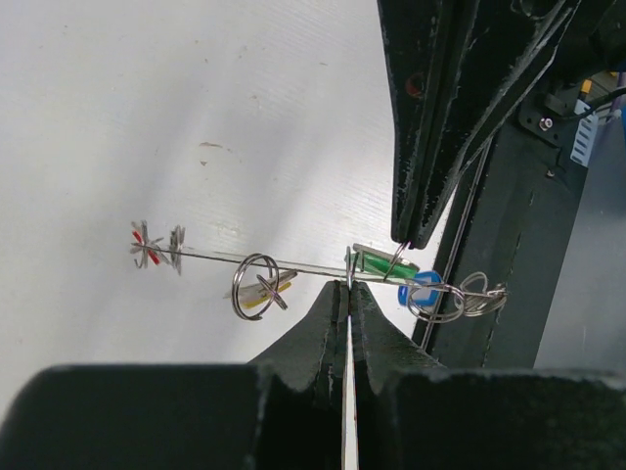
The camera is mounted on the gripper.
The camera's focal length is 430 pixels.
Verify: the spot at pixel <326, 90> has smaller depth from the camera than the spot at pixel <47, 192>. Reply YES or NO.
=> NO
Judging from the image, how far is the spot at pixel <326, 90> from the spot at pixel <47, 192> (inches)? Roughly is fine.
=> 9 inches
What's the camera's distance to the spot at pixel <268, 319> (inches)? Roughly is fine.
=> 15 inches
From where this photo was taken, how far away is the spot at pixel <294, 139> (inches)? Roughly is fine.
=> 15 inches
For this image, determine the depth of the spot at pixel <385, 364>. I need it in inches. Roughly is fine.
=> 3 inches
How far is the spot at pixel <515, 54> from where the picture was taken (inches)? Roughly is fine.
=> 3 inches
